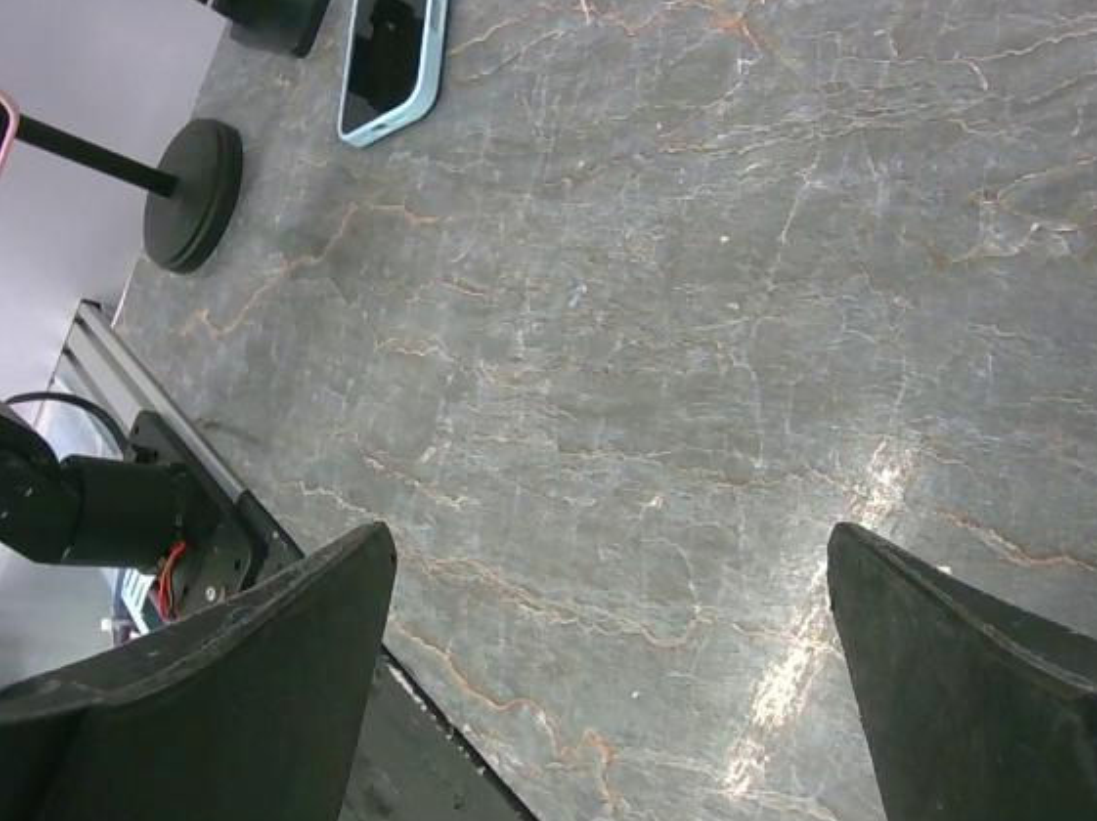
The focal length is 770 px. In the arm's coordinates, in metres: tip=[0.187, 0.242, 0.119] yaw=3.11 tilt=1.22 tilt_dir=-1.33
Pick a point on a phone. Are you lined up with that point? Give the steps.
Phone: at (395, 51)
Where the gripper would land if it went straight down: (821, 576)
Error right in the image ~ -0.202 m
Error up in the image ~ 0.285 m
Image right, in the arm's axes = (cos(yaw), sin(yaw)) = (cos(3.11), sin(3.11)) = (-1.000, 0.032)
Image up, in the arm's axes = (-sin(yaw), cos(yaw)) = (-0.032, -1.000)
Move = error right * image right + error up * image up = -0.202 * (-1.000, 0.032) + 0.285 * (-0.032, -1.000) = (0.193, -0.291) m
New position = tip + move = (0.187, 0.242) + (0.193, -0.291) = (0.380, -0.049) m
Distance to move = sqrt(0.193**2 + (-0.291)**2) = 0.349 m
Lined up (within 0.02 m)? 0.349 >= 0.02, so no
